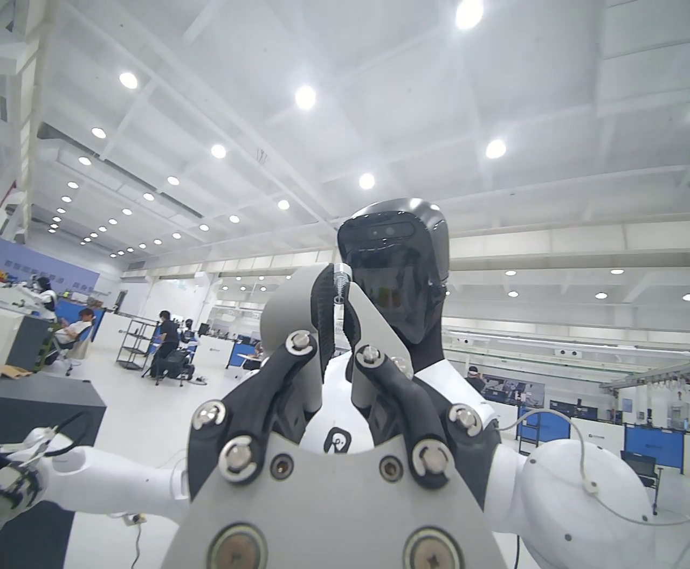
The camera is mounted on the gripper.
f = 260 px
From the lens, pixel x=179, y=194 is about 5.8m away.
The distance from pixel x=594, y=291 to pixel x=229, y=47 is 7.3m.
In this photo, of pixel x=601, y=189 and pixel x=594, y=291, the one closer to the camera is pixel x=601, y=189.
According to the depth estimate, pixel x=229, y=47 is 2.9m from the camera.
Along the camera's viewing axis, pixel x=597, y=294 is 4.9m out.
